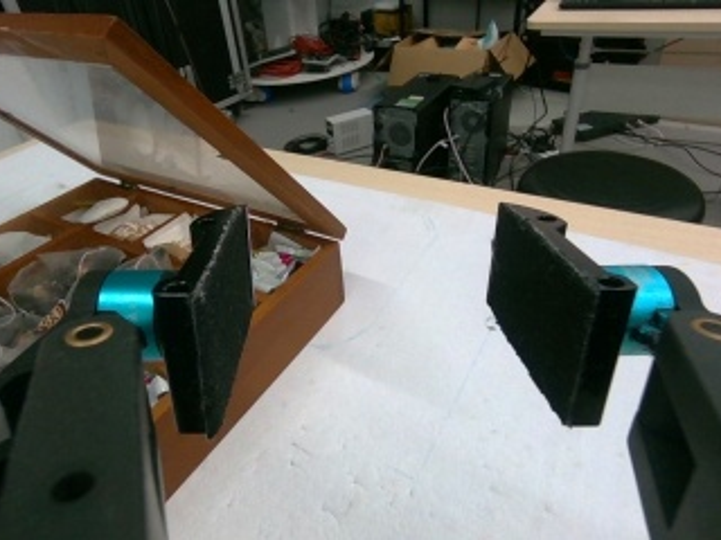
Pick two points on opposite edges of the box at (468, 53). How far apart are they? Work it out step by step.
Actual size: about 66.9 cm
Edge pixels: (393, 58), (528, 50)
Apparent size = sqrt((528 - 393)^2 + (58 - 50)^2) = 135 px
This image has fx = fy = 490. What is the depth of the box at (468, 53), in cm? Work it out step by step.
Distance = focal length * actual size / apparent size = 490 * 66.9 / 135 = 242.8 cm
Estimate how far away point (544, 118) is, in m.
2.294
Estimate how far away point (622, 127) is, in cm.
216.9
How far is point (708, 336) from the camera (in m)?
0.070
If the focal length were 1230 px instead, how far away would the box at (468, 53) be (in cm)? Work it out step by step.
Distance = focal length * actual size / apparent size = 1230 * 66.9 / 135 = 609.5 cm
